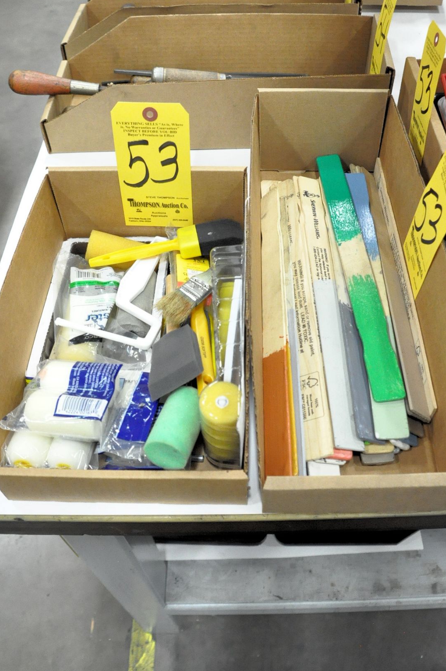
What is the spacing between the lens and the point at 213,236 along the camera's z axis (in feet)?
3.50

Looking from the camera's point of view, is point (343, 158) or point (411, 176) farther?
point (343, 158)

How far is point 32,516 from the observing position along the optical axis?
2.62 ft

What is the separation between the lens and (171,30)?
4.33ft

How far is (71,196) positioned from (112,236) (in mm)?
111

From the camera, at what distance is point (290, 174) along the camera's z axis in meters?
1.24

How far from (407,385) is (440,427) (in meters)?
0.08

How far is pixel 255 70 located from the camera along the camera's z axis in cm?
139

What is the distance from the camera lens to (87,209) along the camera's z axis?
1147mm

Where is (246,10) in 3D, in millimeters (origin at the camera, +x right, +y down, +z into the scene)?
(56, -787, 1351)

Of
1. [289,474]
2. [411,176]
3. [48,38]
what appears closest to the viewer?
[289,474]

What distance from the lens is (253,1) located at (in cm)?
154

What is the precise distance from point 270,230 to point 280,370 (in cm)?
33

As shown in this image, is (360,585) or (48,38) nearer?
(360,585)

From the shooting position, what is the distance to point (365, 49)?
4.44ft

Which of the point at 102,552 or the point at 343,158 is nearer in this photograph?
the point at 102,552

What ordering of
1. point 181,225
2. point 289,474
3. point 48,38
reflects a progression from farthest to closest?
1. point 48,38
2. point 181,225
3. point 289,474

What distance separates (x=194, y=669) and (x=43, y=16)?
3.62 m

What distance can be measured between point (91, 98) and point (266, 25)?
47 centimetres

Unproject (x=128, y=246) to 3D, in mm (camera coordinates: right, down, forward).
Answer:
(-193, -182, 1155)

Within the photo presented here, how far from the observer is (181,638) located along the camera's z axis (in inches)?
59.9

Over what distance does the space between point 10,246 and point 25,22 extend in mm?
3041

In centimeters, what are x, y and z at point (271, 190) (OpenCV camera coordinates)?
(10, -31, 118)
